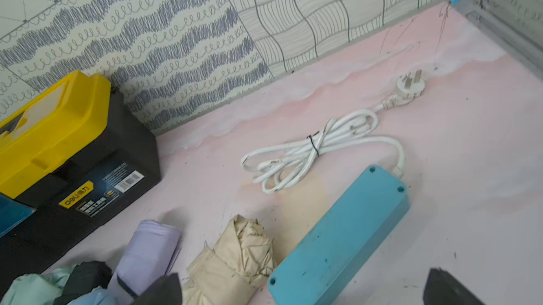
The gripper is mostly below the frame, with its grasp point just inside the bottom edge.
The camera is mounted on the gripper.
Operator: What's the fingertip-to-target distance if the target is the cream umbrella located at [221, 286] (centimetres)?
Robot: 19.9 cm
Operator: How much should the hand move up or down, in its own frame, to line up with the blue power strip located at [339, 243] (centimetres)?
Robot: 11.6 cm down
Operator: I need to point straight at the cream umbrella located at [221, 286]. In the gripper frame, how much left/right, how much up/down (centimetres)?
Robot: 7.6 cm to the left, 15.0 cm down
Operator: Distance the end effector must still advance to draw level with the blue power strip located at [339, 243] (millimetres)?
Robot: 125 mm
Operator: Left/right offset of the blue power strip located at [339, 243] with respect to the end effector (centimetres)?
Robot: 3.6 cm to the right
